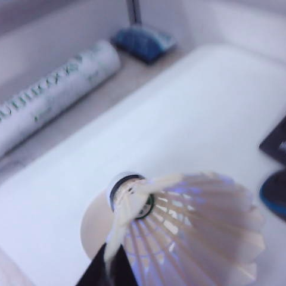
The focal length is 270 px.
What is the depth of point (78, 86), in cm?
49.4
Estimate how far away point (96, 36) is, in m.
0.611
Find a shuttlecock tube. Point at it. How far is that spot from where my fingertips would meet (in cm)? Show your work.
Where the fingertips would meet: at (114, 247), depth ≈ 9.6 cm
Shuttlecock tube: at (29, 113), depth ≈ 44.5 cm
Ahead = object depth - fingertip depth = 44.5 - 9.6 = 34.9 cm
Right of the fingertips ≈ -17.2 cm
Down from the fingertips ≈ -8.4 cm
Total distance = sqrt(ahead^2 + right^2 + down^2) = sqrt(34.9^2 + (-17.2)^2 + (-8.4)^2) = 39.8 cm
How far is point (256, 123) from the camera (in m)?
0.368
